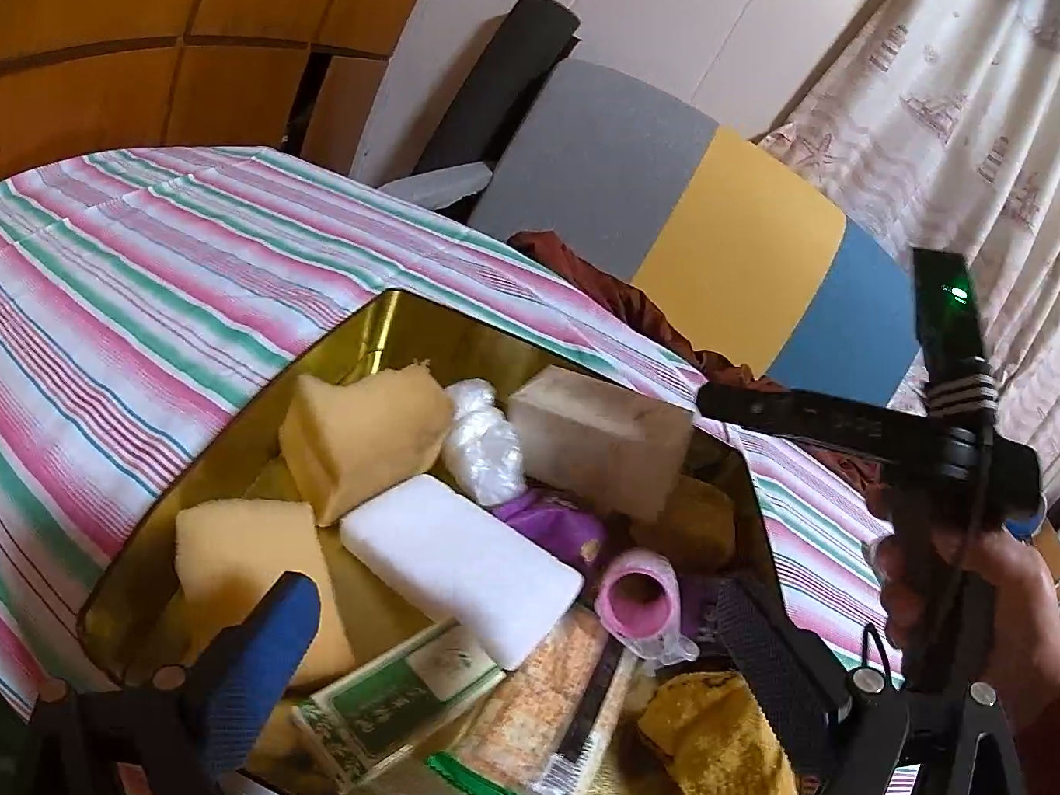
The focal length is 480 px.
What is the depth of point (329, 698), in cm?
12.6
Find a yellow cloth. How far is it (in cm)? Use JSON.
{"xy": [723, 747], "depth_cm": 13.9}
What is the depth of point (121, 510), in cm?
16.3
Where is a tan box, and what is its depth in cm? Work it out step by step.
Position in the image: (598, 440)
Edge pixels: (508, 416), (679, 473)
Size in pixels = √((679 - 508)² + (473 - 416)²) = 180 px
Physical size ≈ 9.9 cm
Distance from the camera = focal length · physical size / size in pixels = 480 · 9.9 / 180 = 26.4 cm
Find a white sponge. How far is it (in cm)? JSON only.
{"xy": [458, 560], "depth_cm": 19.7}
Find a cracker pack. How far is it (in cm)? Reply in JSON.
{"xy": [552, 723], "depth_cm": 15.4}
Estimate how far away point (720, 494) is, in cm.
29.0
